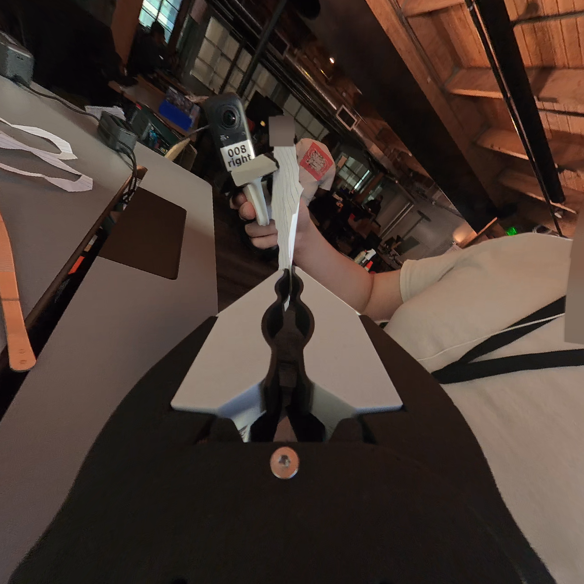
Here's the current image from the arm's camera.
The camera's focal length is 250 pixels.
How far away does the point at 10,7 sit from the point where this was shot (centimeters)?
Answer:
188.1
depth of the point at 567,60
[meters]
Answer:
2.462
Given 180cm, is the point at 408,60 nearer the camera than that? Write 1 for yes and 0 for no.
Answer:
0
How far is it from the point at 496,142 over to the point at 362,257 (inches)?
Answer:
148.5
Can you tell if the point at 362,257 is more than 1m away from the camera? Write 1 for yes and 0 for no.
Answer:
1
